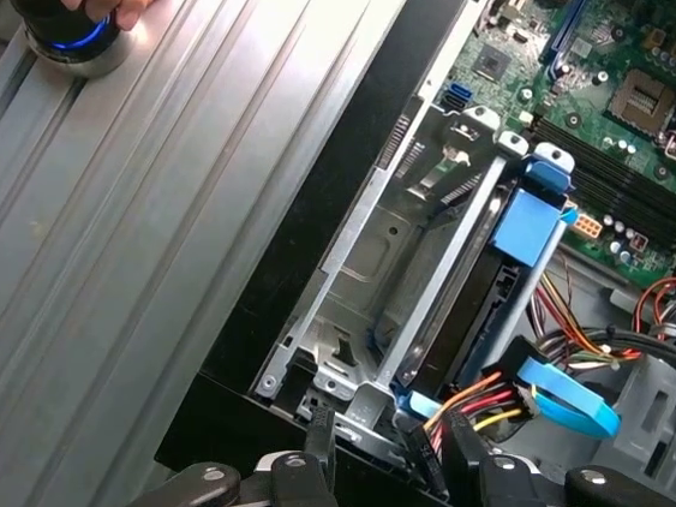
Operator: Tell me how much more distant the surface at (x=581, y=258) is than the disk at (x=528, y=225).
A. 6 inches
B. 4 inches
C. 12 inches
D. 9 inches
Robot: A
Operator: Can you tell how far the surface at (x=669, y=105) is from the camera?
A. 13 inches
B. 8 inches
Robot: A
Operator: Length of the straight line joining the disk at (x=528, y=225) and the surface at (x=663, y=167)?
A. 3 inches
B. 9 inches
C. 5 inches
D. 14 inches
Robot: B
